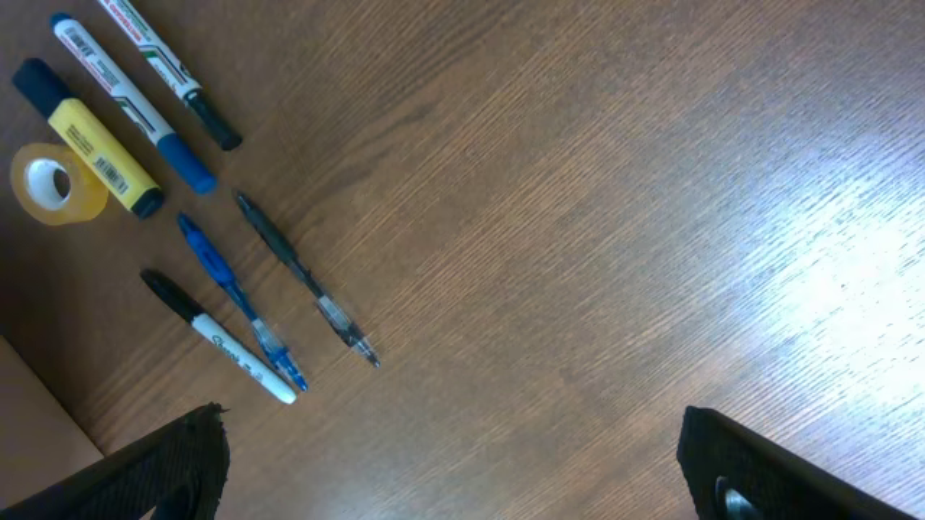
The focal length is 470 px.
Which is farther from the gripper's fingertips, the yellow tape roll or the black pen near <344, 327>?

The yellow tape roll

Which way across the photo must the blue pen near <213, 262> be dragged so that it reaches the yellow tape roll? Answer right or left.

Left

If the robot picked up the blue pen near <213, 262>, which way would it have to carry it in the image to reach the yellow tape roll, down or up?

Up

